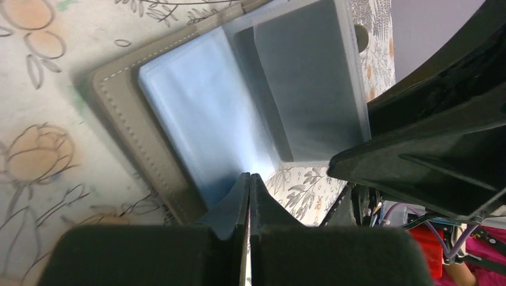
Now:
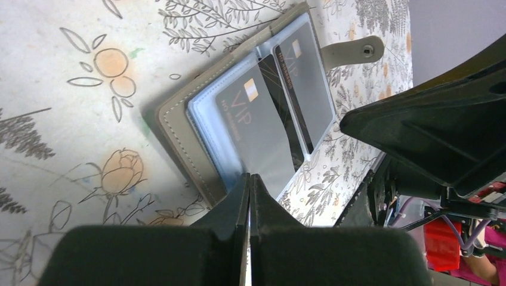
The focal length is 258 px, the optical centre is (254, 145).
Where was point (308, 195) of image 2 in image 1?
[288, 196]
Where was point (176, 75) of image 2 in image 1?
[125, 42]
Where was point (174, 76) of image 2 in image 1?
[122, 43]
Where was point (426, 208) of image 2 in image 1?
[409, 215]
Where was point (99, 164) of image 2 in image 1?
[3, 141]
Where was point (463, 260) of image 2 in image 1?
[444, 269]
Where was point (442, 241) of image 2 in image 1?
[424, 249]
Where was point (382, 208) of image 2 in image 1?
[367, 214]
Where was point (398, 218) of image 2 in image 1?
[383, 225]
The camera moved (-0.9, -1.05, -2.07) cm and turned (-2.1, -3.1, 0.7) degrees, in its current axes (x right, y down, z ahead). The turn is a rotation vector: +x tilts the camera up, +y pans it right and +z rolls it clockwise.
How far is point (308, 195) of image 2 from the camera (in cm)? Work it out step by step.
Match in image 1: (288, 196)
Lens distortion: small
Without the rotation = (288, 196) rotated by (2.1, 3.1, -0.7) degrees = (303, 186)
Shift in y = 186 − 195 = -9 px, too small to triangulate
Depth ≈ 22.3 cm
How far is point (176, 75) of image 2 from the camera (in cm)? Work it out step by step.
Match in image 1: (125, 42)
Lens distortion: small
Without the rotation = (125, 42) rotated by (2.1, 3.1, -0.7) degrees = (139, 35)
Shift in y = 35 − 75 = -40 px
Pixels from centre = 35 − 145 = -110 px
Depth = (focal length × move down − pixels from centre × move ahead) / shift = (258 × (-1.05) − (-110) × (-2.07)) / (-40) = (-270.9 − 227.7) / (-40) = -498.6 / (-40) = 12.5 cm
